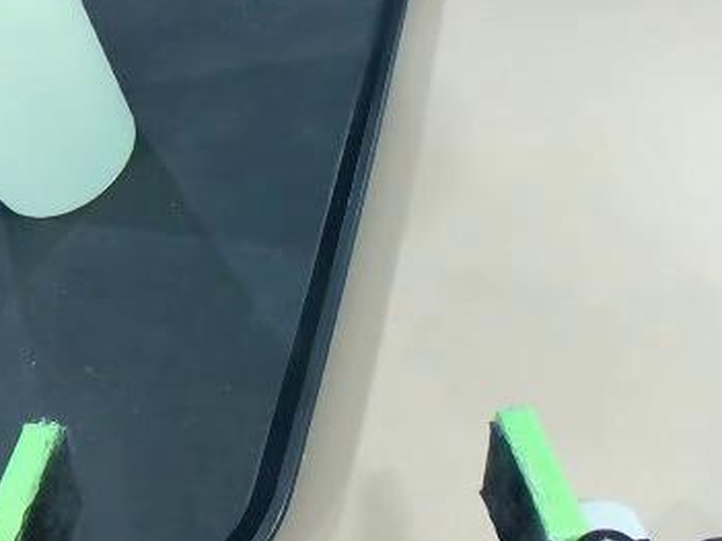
Prompt: How far from the camera would you say the spot at pixel column 669, row 299 is? (Unit: mm) Reply in plain English.
Response: 227 millimetres from the camera.

Prompt: Is the spot at pixel column 79, row 299 set back farther from the camera than the spot at pixel column 352, row 459?
Response: yes

Prompt: How far is the spot at pixel column 79, row 299 to the spot at pixel column 616, row 498? (Unit: mm) Reply in plain English.
Response: Around 189 millimetres, point to point.

